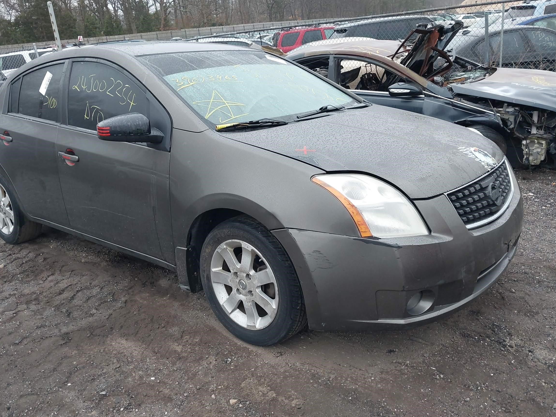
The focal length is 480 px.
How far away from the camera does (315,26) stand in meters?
15.3

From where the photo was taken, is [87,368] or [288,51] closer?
[87,368]

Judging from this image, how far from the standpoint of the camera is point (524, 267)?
3635 millimetres

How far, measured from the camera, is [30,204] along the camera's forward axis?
399 cm

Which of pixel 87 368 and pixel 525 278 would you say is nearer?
pixel 87 368

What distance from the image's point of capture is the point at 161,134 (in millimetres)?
2852

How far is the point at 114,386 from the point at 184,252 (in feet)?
2.74

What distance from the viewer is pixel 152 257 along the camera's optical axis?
125 inches

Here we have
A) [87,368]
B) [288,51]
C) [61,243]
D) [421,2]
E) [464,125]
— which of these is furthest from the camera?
[421,2]

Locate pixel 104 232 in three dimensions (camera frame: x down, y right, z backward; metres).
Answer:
(0.17, -1.25, -3.42)

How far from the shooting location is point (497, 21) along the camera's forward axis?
1004 cm

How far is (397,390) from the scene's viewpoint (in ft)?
7.94

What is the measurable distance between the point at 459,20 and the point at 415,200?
184 inches

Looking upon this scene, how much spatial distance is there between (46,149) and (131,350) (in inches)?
68.0

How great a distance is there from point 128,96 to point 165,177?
68 cm

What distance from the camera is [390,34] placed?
13.2m

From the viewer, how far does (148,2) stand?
1547 inches

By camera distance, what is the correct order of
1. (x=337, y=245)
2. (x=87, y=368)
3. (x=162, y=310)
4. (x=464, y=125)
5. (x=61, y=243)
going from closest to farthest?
(x=337, y=245)
(x=87, y=368)
(x=162, y=310)
(x=61, y=243)
(x=464, y=125)

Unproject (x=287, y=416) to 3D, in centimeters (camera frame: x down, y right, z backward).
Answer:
(98, 4, -227)

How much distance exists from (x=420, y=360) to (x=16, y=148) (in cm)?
343

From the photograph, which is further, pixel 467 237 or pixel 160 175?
pixel 160 175

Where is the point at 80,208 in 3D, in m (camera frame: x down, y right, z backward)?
(0.00, -1.46, -3.50)

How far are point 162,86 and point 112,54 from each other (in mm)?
605
